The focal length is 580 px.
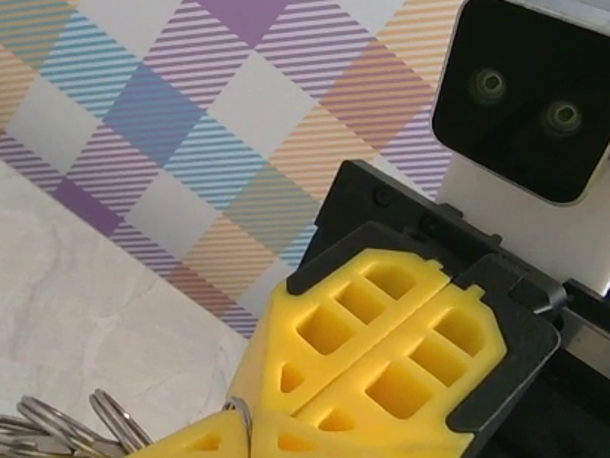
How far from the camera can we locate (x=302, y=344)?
0.117 metres

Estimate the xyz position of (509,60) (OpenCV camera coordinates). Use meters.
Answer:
(0.045, -0.038, 0.134)

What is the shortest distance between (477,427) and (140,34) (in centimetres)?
59.3

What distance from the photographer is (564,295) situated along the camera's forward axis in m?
0.145

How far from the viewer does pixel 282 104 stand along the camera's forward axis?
63.4cm

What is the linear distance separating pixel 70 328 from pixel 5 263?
85mm

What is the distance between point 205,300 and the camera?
0.750m

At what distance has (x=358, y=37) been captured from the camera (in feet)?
1.968

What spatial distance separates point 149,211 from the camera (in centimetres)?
69.9

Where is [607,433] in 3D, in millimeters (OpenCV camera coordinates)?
(74, 50, 150)

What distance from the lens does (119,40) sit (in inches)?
24.05

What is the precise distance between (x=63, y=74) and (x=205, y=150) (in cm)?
18.1

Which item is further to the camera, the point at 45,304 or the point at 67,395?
the point at 45,304

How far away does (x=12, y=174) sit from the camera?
596 mm

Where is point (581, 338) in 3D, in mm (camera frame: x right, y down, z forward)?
(69, 28, 153)

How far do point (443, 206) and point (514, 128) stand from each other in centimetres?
3.3

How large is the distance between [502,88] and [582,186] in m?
0.028

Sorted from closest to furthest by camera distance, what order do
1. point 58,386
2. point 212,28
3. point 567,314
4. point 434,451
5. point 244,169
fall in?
point 434,451, point 567,314, point 58,386, point 212,28, point 244,169

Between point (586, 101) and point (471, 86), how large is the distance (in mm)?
26

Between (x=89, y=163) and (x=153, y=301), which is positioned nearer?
(x=153, y=301)

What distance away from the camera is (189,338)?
0.613 metres

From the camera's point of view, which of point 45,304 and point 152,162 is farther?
point 152,162

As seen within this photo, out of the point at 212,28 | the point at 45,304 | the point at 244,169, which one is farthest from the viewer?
the point at 244,169
